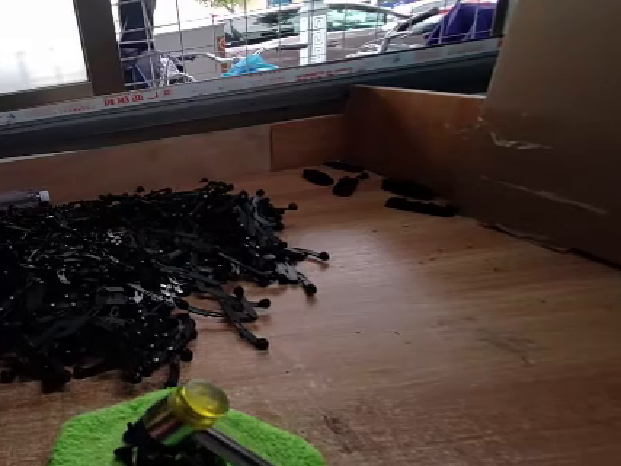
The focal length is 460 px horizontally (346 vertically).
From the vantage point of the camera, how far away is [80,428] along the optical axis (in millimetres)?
342

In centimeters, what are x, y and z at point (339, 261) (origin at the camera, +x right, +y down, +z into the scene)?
(3.2, 4.4, 68.4)

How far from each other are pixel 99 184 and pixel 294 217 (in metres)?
0.377

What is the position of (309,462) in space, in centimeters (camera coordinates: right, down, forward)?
(-0.5, 19.7, 36.7)

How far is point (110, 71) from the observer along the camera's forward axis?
760mm

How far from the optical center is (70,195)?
82.7 centimetres

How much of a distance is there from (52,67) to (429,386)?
2.673 ft

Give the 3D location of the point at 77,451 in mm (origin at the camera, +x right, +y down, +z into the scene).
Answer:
(-153, 216, 325)

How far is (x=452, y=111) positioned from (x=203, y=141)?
15.07 inches

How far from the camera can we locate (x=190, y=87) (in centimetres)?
86.3

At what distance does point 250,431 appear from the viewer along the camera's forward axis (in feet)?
1.233

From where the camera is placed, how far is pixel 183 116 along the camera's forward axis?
87.1cm

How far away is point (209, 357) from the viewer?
18.79 inches

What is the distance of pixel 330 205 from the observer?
85.5 centimetres

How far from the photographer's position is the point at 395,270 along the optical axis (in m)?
0.681

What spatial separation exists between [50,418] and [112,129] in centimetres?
65.7
